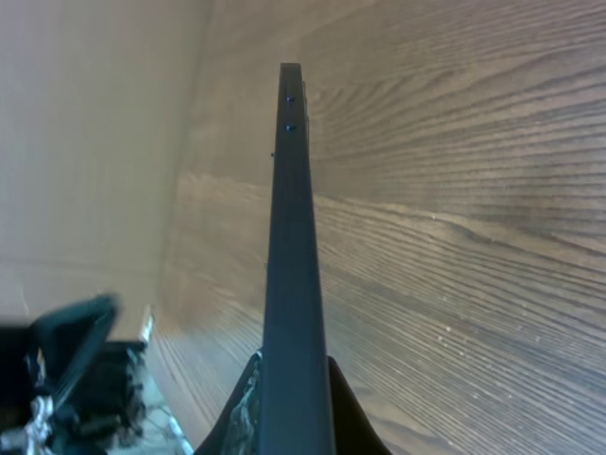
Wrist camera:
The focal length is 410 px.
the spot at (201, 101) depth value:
0.848 m
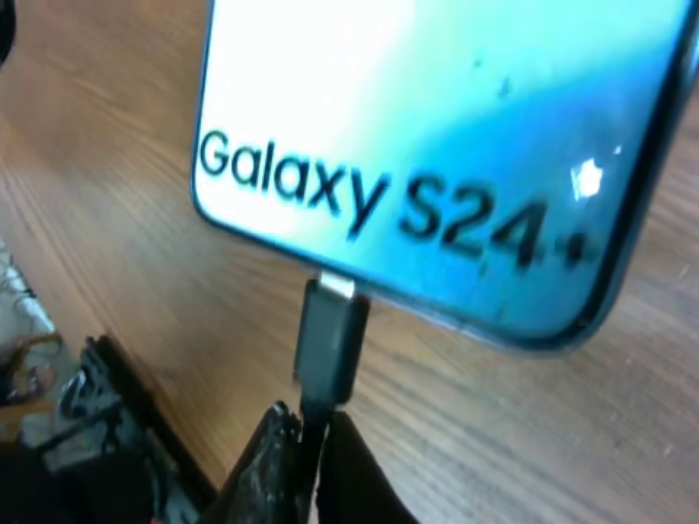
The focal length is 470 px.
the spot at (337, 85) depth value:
0.068 m
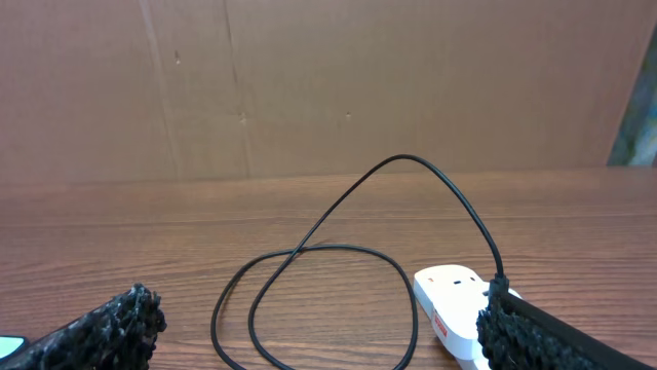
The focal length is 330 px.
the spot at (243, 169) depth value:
0.653 m
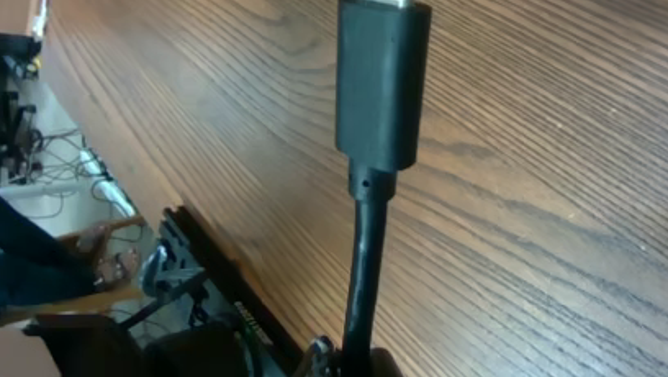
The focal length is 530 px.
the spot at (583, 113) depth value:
0.231 m
